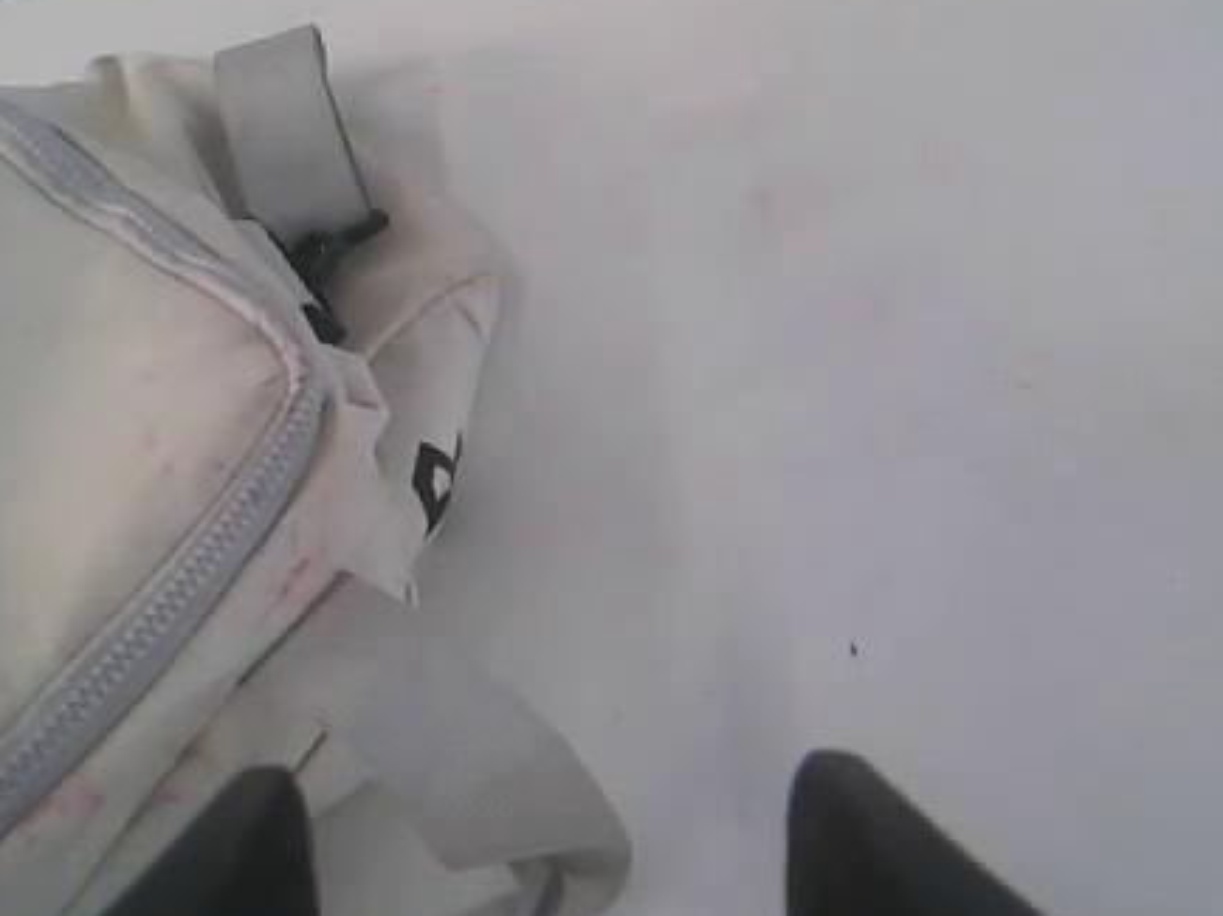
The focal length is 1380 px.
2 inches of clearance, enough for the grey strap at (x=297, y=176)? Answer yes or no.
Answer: Yes.
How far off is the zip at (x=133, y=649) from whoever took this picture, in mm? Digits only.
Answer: 295
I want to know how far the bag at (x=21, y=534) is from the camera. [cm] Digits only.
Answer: 31.4
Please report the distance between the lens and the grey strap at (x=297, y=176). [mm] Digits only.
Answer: 443
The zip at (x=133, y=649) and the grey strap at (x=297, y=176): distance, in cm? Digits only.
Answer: 20.2
